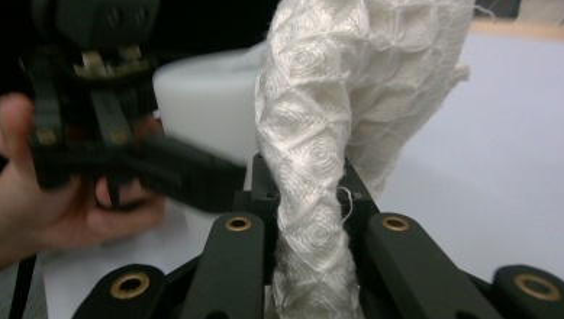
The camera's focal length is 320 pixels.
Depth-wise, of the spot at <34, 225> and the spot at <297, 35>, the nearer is the spot at <297, 35>.
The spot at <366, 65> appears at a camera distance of 81 millimetres.
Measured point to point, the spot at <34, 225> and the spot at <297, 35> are 213 millimetres apart.
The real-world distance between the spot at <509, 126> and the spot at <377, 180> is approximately 187 millimetres.
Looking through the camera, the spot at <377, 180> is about 133 millimetres away.
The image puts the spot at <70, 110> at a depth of 151 millimetres.
